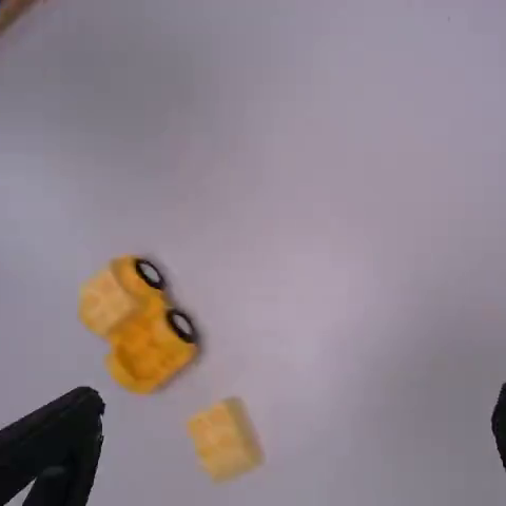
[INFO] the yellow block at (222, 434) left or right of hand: left
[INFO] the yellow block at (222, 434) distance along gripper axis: 0.123 m
